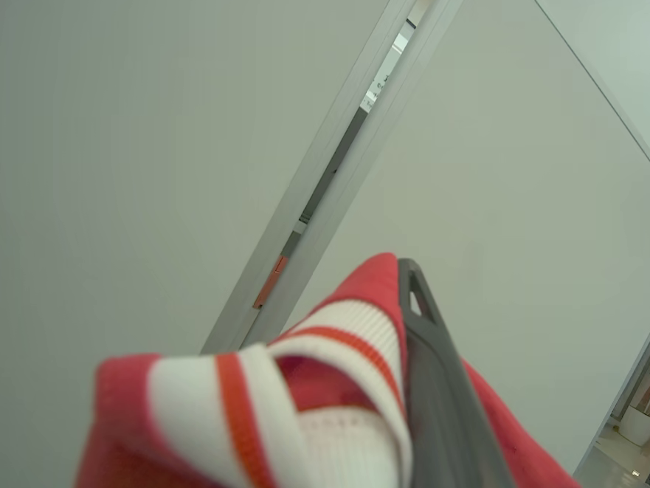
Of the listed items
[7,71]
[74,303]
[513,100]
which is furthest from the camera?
[513,100]

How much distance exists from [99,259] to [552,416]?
895 mm

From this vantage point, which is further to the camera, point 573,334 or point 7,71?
point 573,334

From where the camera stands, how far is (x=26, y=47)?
0.39 meters

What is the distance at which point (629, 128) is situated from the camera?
61.0 cm

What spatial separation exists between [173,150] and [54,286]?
0.20 metres

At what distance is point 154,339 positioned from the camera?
0.48m

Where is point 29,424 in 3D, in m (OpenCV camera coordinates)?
(-0.343, 0.211, 0.453)

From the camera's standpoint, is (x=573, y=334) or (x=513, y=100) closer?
(x=513, y=100)

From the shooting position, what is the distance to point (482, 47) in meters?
0.52

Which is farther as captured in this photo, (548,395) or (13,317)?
(548,395)

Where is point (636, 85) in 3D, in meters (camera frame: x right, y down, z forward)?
(0.568, -0.297, 0.595)

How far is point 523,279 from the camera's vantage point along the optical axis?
63.8 cm

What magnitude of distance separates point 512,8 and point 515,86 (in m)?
0.10

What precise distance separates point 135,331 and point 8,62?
301 millimetres

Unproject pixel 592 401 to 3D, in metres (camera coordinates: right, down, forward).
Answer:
(0.645, 0.383, 0.769)

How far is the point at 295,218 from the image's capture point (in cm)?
50.9

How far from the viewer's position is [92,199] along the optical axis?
441mm

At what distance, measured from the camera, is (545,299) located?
665 mm

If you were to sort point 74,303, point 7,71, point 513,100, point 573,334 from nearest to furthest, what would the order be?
1. point 7,71
2. point 74,303
3. point 513,100
4. point 573,334

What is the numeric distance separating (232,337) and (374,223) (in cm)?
25.2

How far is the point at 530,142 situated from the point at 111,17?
579 mm

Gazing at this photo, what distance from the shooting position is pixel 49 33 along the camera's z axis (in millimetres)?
394
